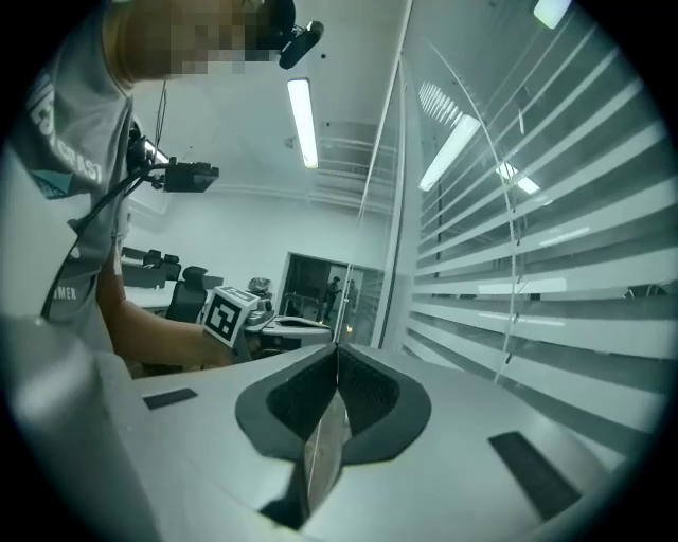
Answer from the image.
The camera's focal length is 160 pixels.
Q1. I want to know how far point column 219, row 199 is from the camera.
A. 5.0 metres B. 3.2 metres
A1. B.

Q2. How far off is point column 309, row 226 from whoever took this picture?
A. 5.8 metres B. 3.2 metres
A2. B.

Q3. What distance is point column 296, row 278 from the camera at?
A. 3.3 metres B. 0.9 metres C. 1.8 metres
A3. A.

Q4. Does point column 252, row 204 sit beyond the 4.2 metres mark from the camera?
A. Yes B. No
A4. B.

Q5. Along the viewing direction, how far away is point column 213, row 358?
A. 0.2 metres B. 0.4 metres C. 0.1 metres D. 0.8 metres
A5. A.

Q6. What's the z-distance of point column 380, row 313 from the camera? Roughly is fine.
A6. 0.2 metres.

